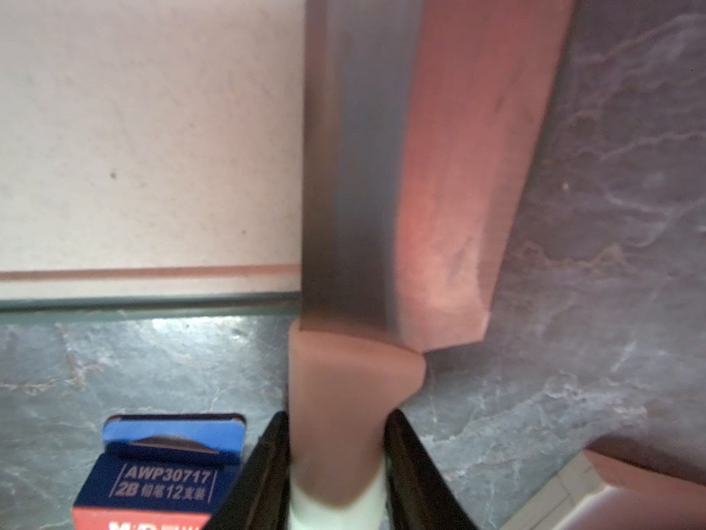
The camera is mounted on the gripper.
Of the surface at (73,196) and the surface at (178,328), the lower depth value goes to the surface at (73,196).
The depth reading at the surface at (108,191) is 2.3 inches.
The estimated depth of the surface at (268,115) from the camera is 2.2 inches.
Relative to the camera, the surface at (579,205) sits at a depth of 3.1 inches.
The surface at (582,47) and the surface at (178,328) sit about 4.5 inches from each other.
